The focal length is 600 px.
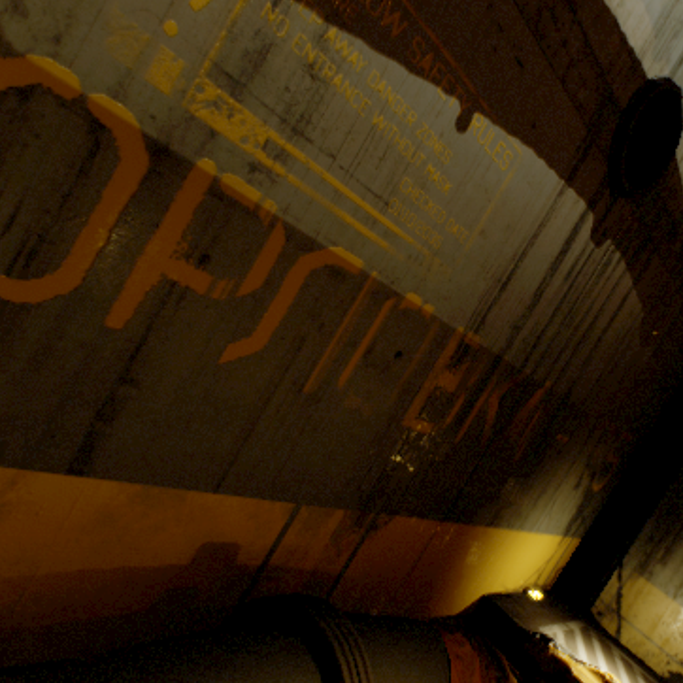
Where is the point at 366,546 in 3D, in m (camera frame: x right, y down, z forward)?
(0.20, 1.49, 4.33)

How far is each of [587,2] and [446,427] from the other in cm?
278

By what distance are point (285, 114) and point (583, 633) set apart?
6.39 metres

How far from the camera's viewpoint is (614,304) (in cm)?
502

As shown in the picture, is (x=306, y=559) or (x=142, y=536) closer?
(x=142, y=536)

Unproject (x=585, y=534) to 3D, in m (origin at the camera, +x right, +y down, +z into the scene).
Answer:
(3.10, 2.45, 7.15)

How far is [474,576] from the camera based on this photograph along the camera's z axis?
568cm

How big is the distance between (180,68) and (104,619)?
2.61 metres

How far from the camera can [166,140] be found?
2.39 m

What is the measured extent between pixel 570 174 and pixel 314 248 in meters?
1.99

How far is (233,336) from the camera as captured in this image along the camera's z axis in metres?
2.92

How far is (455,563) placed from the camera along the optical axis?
17.4 ft

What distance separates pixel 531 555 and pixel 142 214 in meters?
5.61

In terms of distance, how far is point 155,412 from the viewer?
286 cm

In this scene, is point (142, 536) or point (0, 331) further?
point (142, 536)

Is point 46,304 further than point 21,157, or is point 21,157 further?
point 46,304

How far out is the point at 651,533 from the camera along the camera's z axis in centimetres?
683

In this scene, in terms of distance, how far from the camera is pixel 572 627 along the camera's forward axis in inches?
250

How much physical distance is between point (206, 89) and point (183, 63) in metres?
0.12

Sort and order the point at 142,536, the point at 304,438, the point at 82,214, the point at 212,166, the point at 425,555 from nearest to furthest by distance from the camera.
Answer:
the point at 82,214 < the point at 212,166 < the point at 142,536 < the point at 304,438 < the point at 425,555

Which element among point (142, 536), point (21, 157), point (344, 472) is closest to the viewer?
point (21, 157)

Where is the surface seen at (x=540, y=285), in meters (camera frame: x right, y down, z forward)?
(1.45, -0.40, 4.22)

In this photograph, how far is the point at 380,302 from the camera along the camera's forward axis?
3370mm
